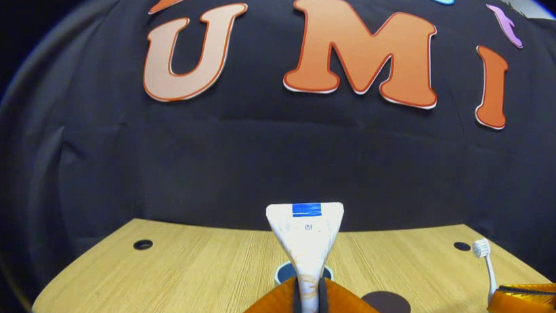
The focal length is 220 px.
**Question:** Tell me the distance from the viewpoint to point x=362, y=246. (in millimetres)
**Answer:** 482mm

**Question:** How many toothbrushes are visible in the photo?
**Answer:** There is one toothbrush visible in the photo.

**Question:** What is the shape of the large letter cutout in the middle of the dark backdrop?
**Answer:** The cutout is shaped like the capital letter M.

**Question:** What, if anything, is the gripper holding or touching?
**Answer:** The gripper appears to be holding a white, tube-like object with a wide, flat end and a blue band.

